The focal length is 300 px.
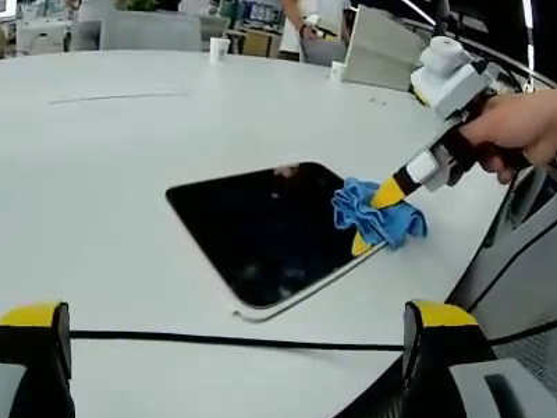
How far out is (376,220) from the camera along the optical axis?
315 mm

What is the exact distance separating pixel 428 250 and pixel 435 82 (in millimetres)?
199

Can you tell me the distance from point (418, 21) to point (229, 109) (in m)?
6.26

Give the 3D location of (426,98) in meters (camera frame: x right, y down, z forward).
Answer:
(0.153, -0.106, 0.255)

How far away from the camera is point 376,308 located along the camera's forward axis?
9.68 inches

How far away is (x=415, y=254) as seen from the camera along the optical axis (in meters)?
0.32

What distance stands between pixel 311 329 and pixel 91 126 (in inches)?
17.00

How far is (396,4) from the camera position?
14.662 ft

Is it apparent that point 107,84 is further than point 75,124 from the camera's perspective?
Yes

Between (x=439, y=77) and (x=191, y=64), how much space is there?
34.46 inches

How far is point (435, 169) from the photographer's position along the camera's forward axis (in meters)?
0.26

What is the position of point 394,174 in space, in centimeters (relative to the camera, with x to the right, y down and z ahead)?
(12.7, -3.5, 30.1)

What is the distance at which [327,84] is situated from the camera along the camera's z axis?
3.574 ft

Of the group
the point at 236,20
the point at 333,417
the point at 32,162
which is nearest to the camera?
the point at 333,417

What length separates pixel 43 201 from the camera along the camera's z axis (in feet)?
0.77

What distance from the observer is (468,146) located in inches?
9.51

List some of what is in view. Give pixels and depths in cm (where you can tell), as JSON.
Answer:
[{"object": "laptop", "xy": [382, 48], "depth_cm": 131.7}, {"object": "bunched blue cleaning cloth", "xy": [378, 215], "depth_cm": 31.6}, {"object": "white table", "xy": [27, 190], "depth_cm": 23.8}, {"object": "paper cup", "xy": [219, 49], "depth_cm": 97.0}, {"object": "dark rectangular mirror", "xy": [263, 229]}]

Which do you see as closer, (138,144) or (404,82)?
(138,144)
